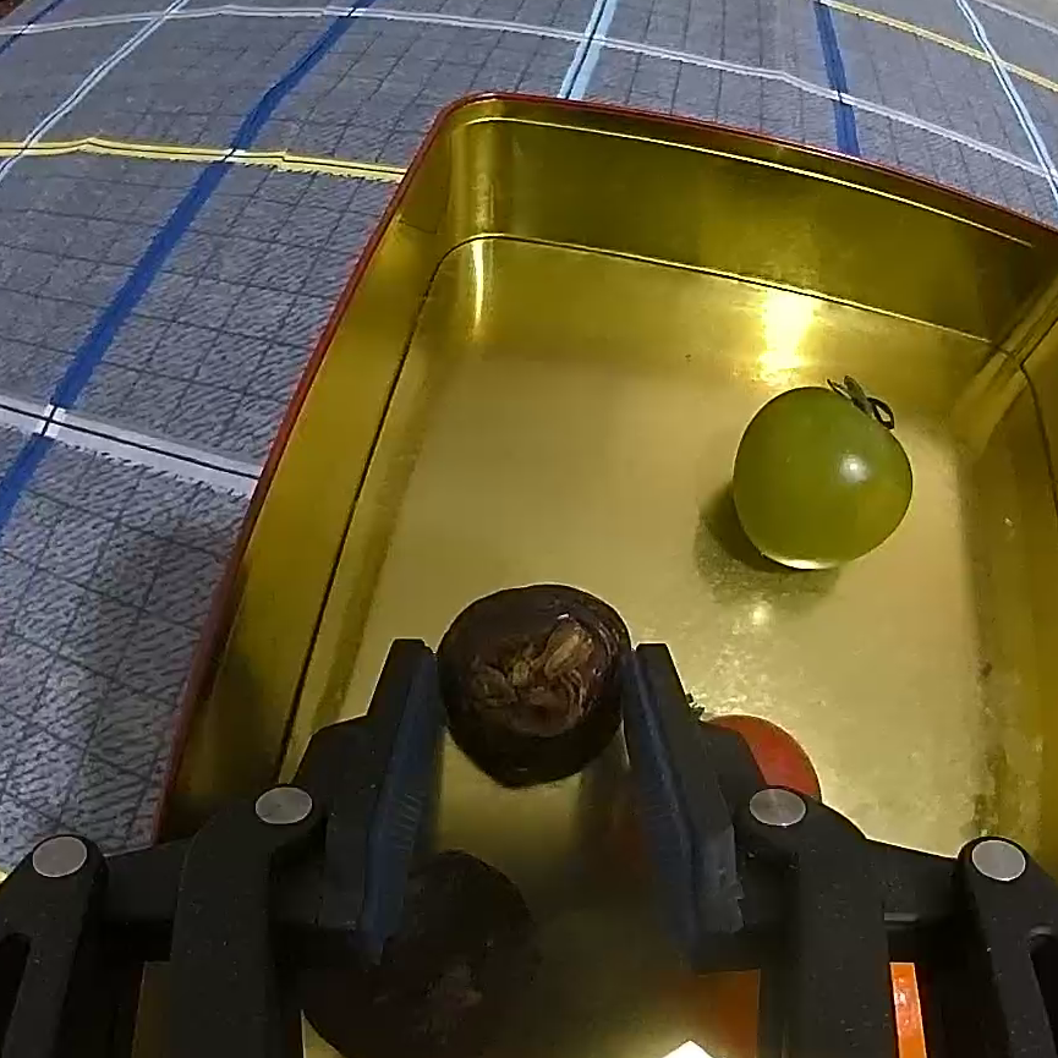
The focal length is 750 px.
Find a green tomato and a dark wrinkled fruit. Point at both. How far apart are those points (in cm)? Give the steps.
Green tomato: at (817, 470), depth: about 13.3 cm
Dark wrinkled fruit: at (532, 657), depth: about 12.0 cm
Gap across the image: about 6.2 cm
Depth gap = 13.3 - 12.0 = 1.3 cm
Straight-line distance = sqrt(gap across the image^2 + depth gap^2) = sqrt(6.2^2 + 1.3^2) = 6.3 cm
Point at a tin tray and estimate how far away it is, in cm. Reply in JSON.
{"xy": [573, 310], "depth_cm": 18.6}
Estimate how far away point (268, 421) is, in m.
0.170
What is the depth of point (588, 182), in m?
0.173
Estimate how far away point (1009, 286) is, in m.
0.168
